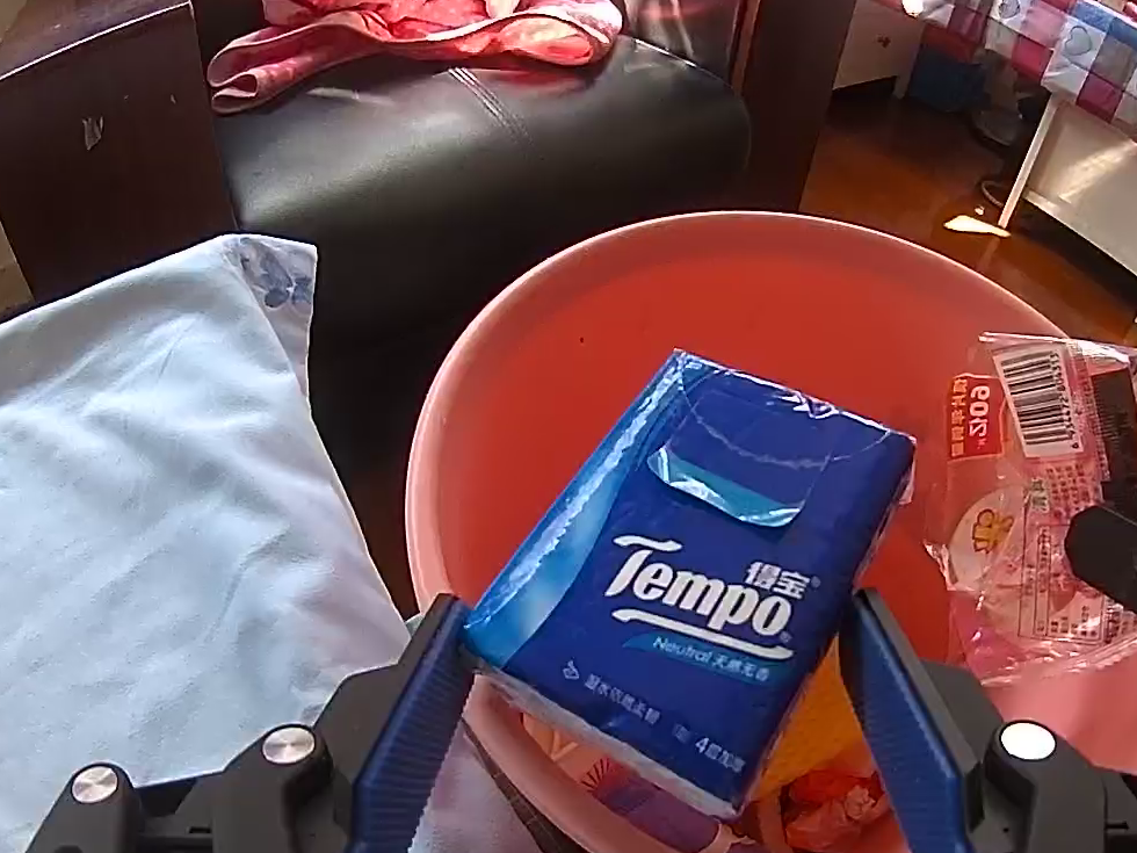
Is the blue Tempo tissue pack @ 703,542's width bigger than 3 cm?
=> yes
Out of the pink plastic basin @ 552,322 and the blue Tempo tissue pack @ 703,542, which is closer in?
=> the blue Tempo tissue pack
